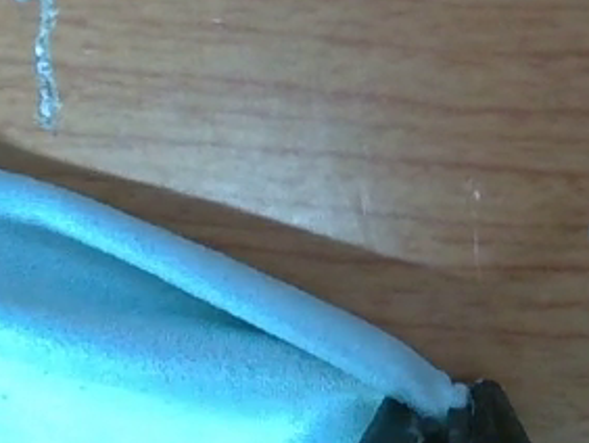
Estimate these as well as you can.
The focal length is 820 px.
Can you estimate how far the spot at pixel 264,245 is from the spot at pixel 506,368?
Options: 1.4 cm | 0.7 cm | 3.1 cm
3.1 cm
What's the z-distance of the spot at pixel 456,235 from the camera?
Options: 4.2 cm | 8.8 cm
8.8 cm
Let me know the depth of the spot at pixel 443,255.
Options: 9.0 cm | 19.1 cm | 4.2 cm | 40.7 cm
9.0 cm
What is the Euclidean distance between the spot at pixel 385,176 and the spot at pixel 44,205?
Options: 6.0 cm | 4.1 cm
4.1 cm
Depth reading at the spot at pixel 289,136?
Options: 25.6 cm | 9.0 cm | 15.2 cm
9.0 cm
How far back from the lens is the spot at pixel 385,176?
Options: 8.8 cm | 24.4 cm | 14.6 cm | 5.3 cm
8.8 cm
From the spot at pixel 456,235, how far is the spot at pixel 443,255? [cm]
0.3 cm
